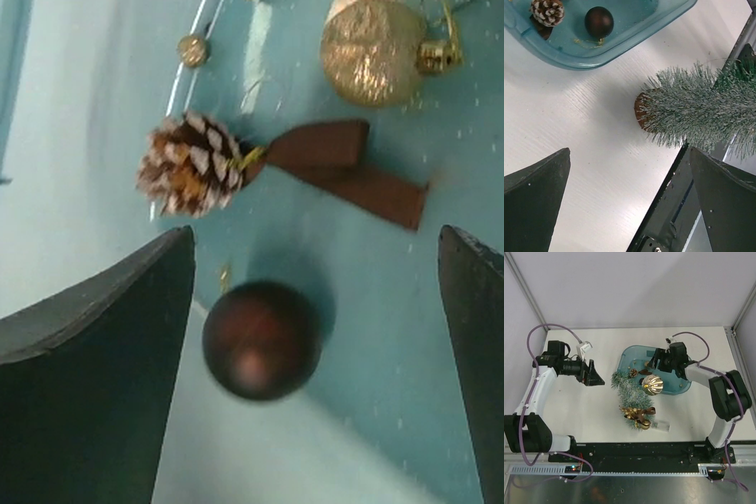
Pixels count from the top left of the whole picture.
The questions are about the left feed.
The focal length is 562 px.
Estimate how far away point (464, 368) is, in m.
0.124
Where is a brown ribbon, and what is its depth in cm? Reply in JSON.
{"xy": [358, 178], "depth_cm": 21.4}
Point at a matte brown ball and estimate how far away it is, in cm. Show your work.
Position in the image: (262, 339)
Opposite edges: (261, 280), (261, 401)
Span in pixels = 401 − 280 = 121 px
Actual span ≈ 4.5 cm
Depth = focal length × actual span ÷ span in pixels = 562 × 4.5 ÷ 121 = 20.9 cm
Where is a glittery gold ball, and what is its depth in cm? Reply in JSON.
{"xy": [373, 51], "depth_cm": 18.4}
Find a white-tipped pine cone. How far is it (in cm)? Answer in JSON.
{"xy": [194, 164], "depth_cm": 22.5}
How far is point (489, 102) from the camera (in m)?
0.190
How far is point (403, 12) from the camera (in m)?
0.186
